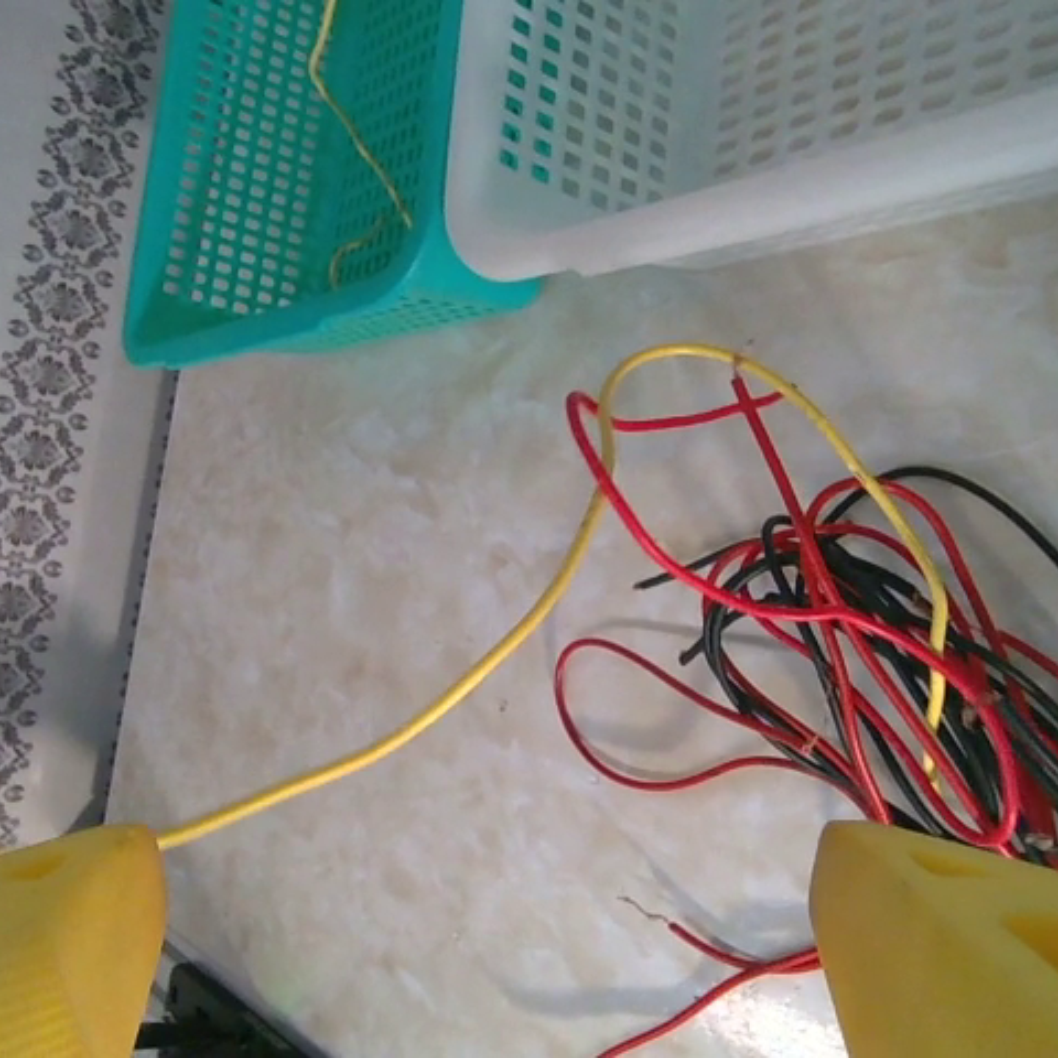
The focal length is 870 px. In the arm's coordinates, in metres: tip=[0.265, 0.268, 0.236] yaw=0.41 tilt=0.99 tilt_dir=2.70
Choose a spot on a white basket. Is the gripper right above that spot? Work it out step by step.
White basket: pixel (631, 131)
Spot straight below the gripper: (999, 787)
Gap right in the picture ≈ -0.097 m
Gap up in the picture ≈ 0.248 m
Picture right, in the arm's axes = (cos(yaw), sin(yaw)) = (cos(0.41), sin(0.41)) = (0.917, 0.399)
Picture up, in the arm's axes = (-sin(yaw), cos(yaw)) = (-0.399, 0.917)
Move = gap right × picture right + gap up × picture up = -0.097 × (0.917, 0.399) + 0.248 × (-0.399, 0.917) = (-0.188, 0.189) m
Target = tip + move = (0.265, 0.268) + (-0.188, 0.189) = (0.077, 0.457) m
Distance to move = √((-0.188)² + 0.189²) = 0.267 m
Lined up (within 0.02 m)? 0.267 ≥ 0.02, so no
